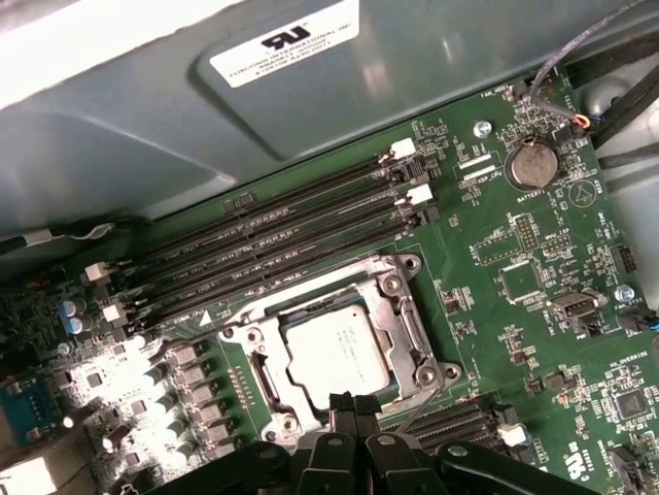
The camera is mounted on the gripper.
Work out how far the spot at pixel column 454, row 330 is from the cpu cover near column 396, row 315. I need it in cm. 3.0 centimetres
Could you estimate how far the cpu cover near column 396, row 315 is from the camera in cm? 19.0 centimetres
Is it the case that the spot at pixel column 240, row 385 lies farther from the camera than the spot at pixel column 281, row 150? Yes
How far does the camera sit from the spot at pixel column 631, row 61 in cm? 19.5 centimetres
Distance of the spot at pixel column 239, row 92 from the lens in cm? 9.4 centimetres
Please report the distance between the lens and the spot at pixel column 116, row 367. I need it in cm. 20.4 centimetres
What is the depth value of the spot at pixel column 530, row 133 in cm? 18.6 centimetres
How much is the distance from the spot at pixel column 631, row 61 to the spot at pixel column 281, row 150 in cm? 17.6 centimetres
